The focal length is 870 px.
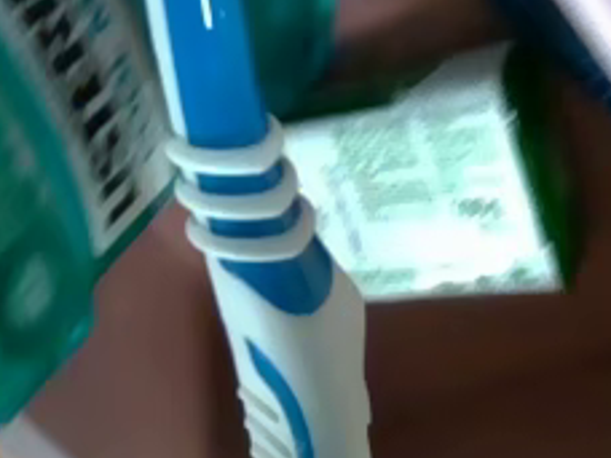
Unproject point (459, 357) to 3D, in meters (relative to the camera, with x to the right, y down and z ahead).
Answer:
(0.046, 0.039, 0.259)

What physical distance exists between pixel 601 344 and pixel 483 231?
62mm

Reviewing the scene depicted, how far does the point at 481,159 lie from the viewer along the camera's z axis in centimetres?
18.5

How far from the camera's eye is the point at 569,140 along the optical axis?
0.664 feet

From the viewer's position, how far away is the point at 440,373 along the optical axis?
266 millimetres

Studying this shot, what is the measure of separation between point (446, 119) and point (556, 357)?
0.092 m

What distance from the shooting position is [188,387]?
27.3cm

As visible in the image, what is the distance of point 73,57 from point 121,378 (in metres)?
0.147

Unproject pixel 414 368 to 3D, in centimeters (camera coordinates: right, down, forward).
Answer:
(3.4, 4.4, 27.0)

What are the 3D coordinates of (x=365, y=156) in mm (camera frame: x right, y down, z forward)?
(14, -16, 199)

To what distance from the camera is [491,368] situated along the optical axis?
25.5 centimetres

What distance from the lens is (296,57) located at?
0.199 meters

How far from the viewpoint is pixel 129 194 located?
148 mm

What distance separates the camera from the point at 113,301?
265 mm

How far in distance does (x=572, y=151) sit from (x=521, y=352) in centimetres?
6.8

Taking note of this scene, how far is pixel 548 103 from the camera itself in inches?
7.62

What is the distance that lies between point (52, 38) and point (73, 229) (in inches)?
1.09
